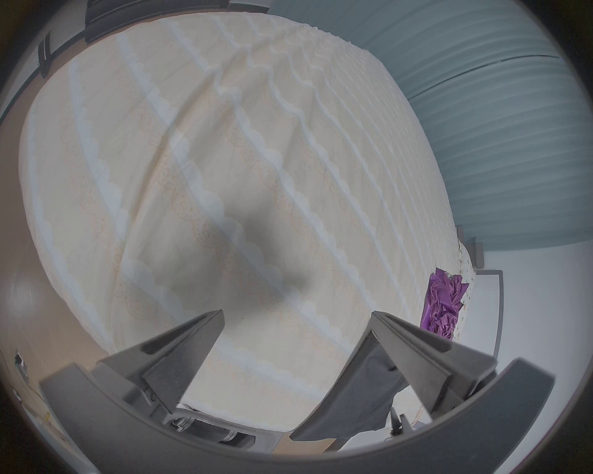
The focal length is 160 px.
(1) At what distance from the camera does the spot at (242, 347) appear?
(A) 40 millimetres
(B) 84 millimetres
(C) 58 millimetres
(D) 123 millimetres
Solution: D
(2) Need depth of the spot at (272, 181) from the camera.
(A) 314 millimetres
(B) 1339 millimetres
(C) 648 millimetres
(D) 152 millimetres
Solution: D
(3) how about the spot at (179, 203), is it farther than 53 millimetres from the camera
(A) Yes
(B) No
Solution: A
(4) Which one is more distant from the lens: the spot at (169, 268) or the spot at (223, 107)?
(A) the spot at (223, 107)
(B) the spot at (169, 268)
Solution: A
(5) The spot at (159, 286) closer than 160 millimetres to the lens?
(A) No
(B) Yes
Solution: B
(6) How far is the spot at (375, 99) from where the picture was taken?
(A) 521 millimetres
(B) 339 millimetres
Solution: B
